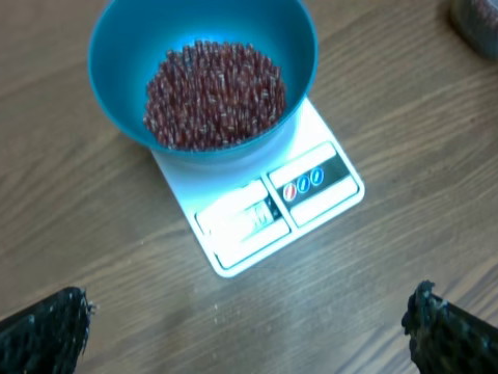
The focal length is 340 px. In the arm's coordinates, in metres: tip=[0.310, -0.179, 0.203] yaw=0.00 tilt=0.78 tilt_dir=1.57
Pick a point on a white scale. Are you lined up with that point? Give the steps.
White scale: at (261, 197)
Where the gripper would land, going straight down: (251, 302)
Offset right in the picture ≈ 0.009 m
Offset up in the picture ≈ 0.087 m
Picture right, in the arm's axes = (cos(yaw), sin(yaw)) = (cos(0.00), sin(0.00)) = (1.000, 0.000)
Picture up, in the arm's axes = (-sin(yaw), cos(yaw)) = (0.000, 1.000)
Move = offset right · picture right + offset up · picture up = 0.009 · (1.000, 0.000) + 0.087 · (0.000, 1.000) = (0.009, 0.087) m
Goal = tip + move = (0.310, -0.179) + (0.009, 0.087) = (0.319, -0.092) m
Distance to move = √(0.009² + 0.087²) = 0.087 m
Lined up (within 0.02 m)? 0.087 ≥ 0.02, so no
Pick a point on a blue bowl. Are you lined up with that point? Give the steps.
Blue bowl: at (143, 27)
Where the gripper would land, going straight down: (251, 302)
Offset right in the picture ≈ -0.093 m
Offset up in the picture ≈ 0.220 m
Picture right, in the arm's axes = (cos(yaw), sin(yaw)) = (cos(0.00), sin(0.00)) = (1.000, 0.000)
Picture up, in the arm's axes = (-sin(yaw), cos(yaw)) = (0.000, 1.000)
Move = offset right · picture right + offset up · picture up = -0.093 · (1.000, 0.000) + 0.220 · (0.000, 1.000) = (-0.093, 0.220) m
Goal = tip + move = (0.310, -0.179) + (-0.093, 0.220) = (0.217, 0.041) m
Distance to move = √((-0.093)² + 0.220²) = 0.239 m
Lined up (within 0.02 m)? 0.239 ≥ 0.02, so no
